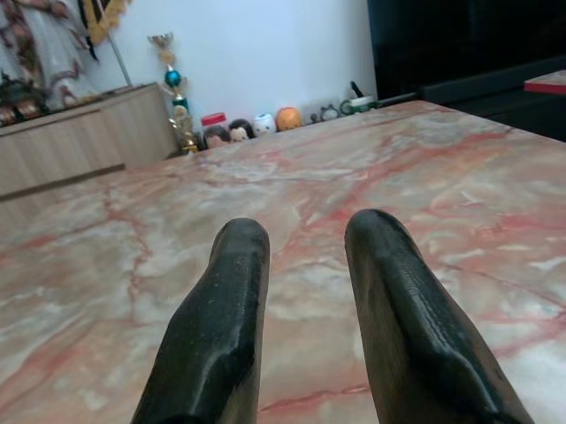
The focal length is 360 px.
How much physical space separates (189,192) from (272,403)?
0.45 metres

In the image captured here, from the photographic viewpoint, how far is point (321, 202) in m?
0.46

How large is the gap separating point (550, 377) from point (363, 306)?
176 millimetres

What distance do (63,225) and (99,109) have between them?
16.24 inches

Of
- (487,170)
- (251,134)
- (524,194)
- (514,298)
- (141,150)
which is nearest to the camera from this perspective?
(514,298)

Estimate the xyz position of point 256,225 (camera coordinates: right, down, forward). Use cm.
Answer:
(-0.7, 0.4, 9.7)

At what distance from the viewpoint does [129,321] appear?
0.32 meters

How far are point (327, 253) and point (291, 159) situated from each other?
1.091 ft

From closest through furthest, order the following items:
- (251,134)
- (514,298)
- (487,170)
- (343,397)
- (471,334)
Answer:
1. (471,334)
2. (343,397)
3. (514,298)
4. (487,170)
5. (251,134)

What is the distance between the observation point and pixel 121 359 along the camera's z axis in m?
0.28

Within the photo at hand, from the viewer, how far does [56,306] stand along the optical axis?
376 mm

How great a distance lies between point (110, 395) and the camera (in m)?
0.25

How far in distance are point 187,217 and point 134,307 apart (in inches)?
7.60

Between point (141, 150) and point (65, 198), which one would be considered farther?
point (141, 150)

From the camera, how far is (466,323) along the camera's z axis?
0.205ft

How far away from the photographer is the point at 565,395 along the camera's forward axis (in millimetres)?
183

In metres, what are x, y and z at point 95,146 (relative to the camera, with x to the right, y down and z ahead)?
(-0.497, -0.174, 0.932)

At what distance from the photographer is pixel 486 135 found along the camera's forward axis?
546 mm

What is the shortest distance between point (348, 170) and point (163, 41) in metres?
1.13

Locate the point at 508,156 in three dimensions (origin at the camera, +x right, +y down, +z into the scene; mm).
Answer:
(293, -72, 458)

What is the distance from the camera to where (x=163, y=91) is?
139.2cm

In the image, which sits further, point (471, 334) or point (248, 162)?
point (248, 162)
